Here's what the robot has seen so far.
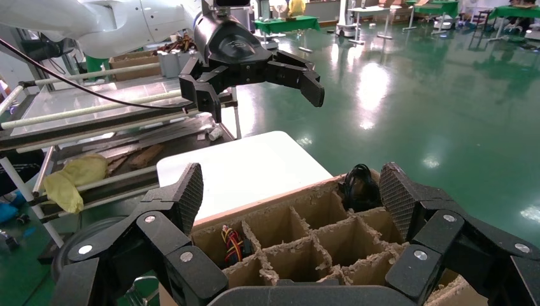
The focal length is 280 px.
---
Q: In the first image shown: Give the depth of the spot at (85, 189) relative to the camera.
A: 133.9 centimeters, roughly.
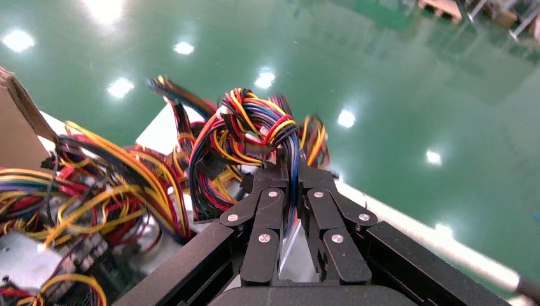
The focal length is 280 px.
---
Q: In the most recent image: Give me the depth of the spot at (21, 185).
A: Close to 22.8 centimeters.
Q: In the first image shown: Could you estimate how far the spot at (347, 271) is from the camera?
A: About 39.3 centimeters from the camera.
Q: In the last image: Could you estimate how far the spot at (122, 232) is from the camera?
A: About 24.1 centimeters from the camera.
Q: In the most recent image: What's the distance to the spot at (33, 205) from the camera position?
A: The depth is 24.3 centimeters.
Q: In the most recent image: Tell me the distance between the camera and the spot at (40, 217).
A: 24.9 centimeters or so.
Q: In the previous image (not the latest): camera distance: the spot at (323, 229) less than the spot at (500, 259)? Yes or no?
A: No.
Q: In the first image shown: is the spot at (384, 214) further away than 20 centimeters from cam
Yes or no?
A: Yes.
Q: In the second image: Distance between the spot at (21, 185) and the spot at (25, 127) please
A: Around 12.3 centimeters.
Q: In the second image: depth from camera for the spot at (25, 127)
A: It's roughly 31.1 centimeters from the lens.
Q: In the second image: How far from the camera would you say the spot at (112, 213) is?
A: Depth: 23.5 centimeters.
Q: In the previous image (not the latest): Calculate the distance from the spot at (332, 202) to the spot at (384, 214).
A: About 9.8 centimeters.
